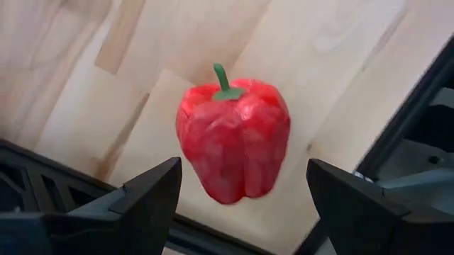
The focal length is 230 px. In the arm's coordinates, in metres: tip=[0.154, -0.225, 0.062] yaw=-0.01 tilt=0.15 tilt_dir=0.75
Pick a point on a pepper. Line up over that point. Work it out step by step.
Pepper: pixel (234, 138)
Spot straight below the gripper: (243, 155)
Gap right in the image ≈ -0.005 m
Gap up in the image ≈ 0.011 m
Image right, in the arm's axes = (cos(yaw), sin(yaw)) = (cos(-0.01), sin(-0.01)) = (1.000, -0.010)
Image up, in the arm's axes = (-sin(yaw), cos(yaw)) = (0.010, 1.000)
Move = gap right × image right + gap up × image up = -0.005 × (1.000, -0.010) + 0.011 × (0.010, 1.000) = (-0.005, 0.011) m
New position = tip + move = (0.154, -0.225) + (-0.005, 0.011) = (0.149, -0.214) m
Length of the move = √((-0.005)² + 0.011²) = 0.012 m
Already lined up (within 0.02 m)? 0.012 < 0.02, so yes
